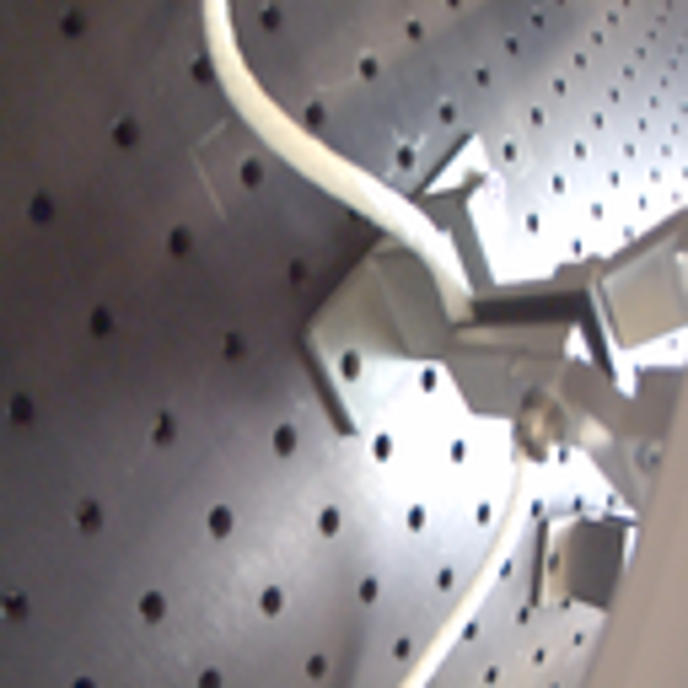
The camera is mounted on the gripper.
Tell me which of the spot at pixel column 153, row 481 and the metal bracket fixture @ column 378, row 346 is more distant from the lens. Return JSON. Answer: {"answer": "metal bracket fixture @ column 378, row 346"}
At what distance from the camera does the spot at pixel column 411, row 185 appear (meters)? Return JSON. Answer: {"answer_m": 0.174}
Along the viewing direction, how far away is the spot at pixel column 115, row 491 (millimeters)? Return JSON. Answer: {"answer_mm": 123}
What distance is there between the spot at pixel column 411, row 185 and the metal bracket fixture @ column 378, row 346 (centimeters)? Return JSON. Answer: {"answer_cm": 4.1}
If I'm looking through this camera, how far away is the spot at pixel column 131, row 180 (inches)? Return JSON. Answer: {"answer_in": 4.8}
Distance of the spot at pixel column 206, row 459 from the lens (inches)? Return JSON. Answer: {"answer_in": 5.4}
